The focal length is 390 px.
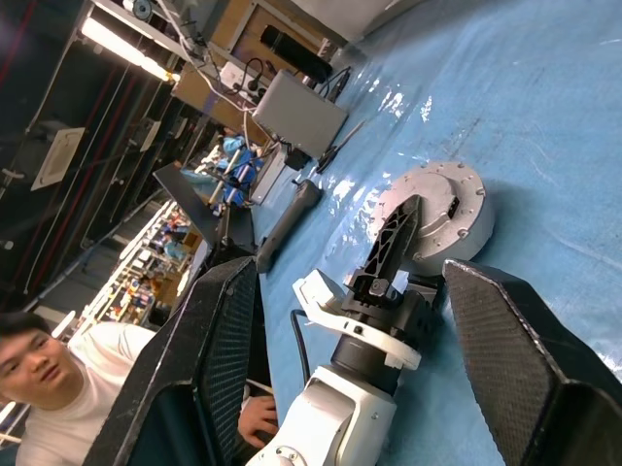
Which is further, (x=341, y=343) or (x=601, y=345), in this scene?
(x=341, y=343)

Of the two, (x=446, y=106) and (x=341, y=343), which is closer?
(x=341, y=343)

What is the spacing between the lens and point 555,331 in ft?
0.219

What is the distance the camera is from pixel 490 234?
0.893ft

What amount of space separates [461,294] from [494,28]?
466 mm

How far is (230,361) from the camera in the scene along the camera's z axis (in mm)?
74

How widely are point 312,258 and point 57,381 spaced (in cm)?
83.4

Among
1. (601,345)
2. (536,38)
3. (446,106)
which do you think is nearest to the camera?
(601,345)

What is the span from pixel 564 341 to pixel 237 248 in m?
0.868

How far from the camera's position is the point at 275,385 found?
1.605ft

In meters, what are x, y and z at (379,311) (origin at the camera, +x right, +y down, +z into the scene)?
(0.049, 0.050, 0.254)

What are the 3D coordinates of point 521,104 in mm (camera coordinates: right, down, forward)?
(188, -114, 331)

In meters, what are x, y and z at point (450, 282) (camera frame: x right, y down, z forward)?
(0.040, 0.013, 0.105)

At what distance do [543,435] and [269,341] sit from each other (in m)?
0.538

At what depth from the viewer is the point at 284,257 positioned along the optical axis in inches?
27.71

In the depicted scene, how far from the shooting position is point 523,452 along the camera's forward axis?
0.067m

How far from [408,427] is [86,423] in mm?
1044

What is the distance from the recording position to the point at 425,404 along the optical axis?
0.855 ft

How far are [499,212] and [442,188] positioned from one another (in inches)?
2.09

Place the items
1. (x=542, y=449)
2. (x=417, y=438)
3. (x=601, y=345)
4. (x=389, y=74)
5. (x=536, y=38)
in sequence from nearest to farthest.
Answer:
(x=542, y=449)
(x=601, y=345)
(x=417, y=438)
(x=536, y=38)
(x=389, y=74)

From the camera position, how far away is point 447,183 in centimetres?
27.6

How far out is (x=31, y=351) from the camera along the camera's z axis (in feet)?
3.185

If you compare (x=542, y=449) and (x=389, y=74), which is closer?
(x=542, y=449)
